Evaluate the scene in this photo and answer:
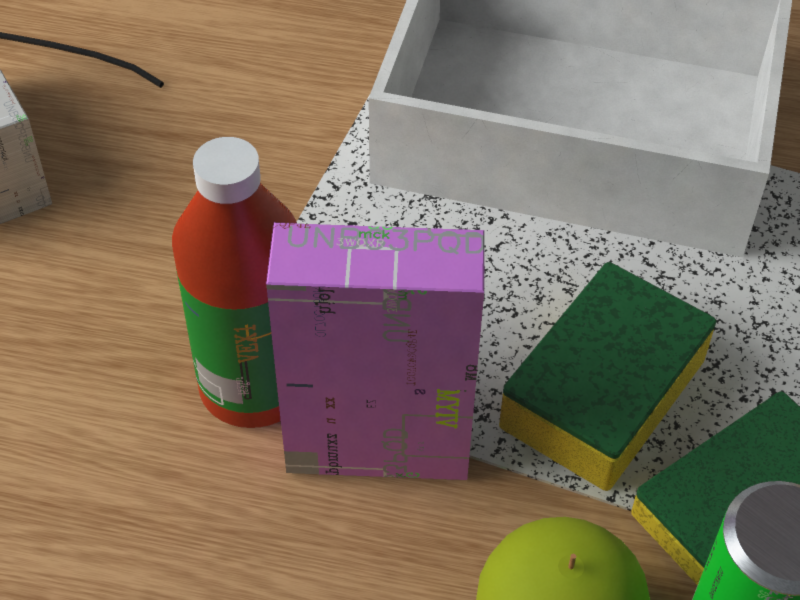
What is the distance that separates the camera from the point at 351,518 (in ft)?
2.414

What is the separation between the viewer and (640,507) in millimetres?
721

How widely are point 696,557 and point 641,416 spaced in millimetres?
77

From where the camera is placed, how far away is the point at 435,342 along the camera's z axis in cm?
65.1

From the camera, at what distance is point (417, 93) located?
923 mm

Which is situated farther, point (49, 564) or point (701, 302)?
point (701, 302)

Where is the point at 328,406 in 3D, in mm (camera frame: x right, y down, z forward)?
(-35, 53, 696)

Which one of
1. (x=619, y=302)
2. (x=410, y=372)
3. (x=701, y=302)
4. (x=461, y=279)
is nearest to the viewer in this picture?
(x=461, y=279)

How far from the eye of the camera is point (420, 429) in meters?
0.710

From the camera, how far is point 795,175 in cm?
88.6

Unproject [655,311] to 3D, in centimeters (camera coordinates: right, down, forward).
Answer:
(14.0, 0.6, 76.9)

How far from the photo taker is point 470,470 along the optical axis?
2.475ft

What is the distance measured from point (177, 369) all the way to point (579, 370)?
226 mm

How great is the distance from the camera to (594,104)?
3.014 feet

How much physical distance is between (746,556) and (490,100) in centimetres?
42.5

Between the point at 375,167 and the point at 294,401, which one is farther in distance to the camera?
the point at 375,167

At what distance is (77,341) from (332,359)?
207mm

